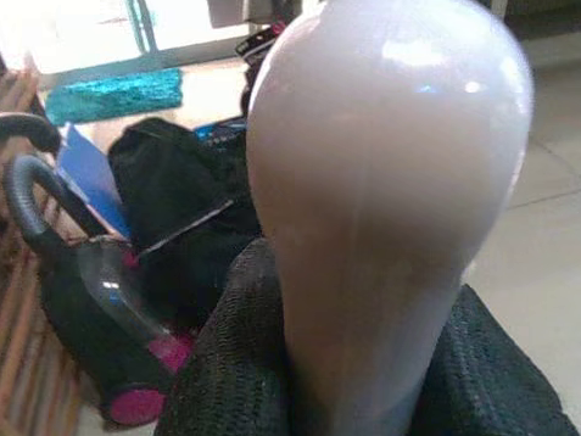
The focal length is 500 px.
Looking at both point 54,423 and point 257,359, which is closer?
point 257,359

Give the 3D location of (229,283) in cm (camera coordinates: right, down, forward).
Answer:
(-0.9, 1.0, 7.5)

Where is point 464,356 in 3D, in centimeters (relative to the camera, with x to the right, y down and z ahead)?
(2.2, 1.7, 6.1)

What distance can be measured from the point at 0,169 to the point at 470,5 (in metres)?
0.77

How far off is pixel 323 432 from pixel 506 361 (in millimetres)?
26

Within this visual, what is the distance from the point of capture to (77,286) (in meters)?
0.71

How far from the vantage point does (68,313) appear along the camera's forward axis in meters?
0.71

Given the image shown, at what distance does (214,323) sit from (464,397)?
3.3 cm

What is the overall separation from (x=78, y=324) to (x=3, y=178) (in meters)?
0.23

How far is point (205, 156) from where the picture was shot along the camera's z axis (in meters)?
0.82

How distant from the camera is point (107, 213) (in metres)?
0.78

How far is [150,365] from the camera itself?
2.490 ft

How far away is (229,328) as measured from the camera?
0.07m

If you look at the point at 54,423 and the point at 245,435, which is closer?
the point at 245,435

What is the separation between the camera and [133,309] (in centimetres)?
73.3

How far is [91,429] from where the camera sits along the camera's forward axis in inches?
32.33

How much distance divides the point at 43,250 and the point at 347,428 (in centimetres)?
72.6

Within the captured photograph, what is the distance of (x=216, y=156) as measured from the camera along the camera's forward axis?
83.9 centimetres

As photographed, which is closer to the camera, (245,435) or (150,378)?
(245,435)

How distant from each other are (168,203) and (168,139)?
137 mm

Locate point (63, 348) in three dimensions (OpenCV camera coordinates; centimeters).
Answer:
(-35.5, 20.6, 78.5)
